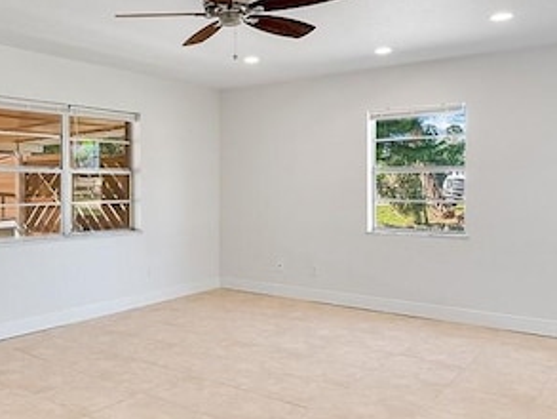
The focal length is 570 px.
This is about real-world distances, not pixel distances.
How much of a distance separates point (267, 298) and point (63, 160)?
2.87 m

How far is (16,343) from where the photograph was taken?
439cm

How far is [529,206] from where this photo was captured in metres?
5.67

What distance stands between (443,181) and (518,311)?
1326 mm

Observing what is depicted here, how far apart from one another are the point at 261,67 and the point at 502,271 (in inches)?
115

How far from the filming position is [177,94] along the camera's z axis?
6494mm

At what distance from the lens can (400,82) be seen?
20.1 ft

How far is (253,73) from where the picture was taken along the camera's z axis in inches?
240

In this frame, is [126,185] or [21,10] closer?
[21,10]

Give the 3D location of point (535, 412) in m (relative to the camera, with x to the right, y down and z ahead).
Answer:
(1.39, 1.14, 3.73)

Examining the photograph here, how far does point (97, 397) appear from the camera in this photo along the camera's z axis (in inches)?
134

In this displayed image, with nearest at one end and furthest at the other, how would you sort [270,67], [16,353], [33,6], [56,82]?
[33,6] → [16,353] → [56,82] → [270,67]

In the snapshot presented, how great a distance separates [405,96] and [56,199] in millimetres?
3625

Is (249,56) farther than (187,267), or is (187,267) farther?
(187,267)

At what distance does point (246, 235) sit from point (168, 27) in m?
3.39

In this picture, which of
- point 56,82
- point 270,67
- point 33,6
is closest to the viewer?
point 33,6

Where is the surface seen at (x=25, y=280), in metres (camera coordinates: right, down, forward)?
(-2.23, 0.64, 4.71)

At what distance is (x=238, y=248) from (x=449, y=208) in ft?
7.91

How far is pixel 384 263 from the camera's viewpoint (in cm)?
629

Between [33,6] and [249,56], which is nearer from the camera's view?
[33,6]

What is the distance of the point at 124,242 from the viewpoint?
5795mm

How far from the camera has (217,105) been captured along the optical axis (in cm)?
716

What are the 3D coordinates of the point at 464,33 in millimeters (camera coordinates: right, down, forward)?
(1408, -1407, 4925)
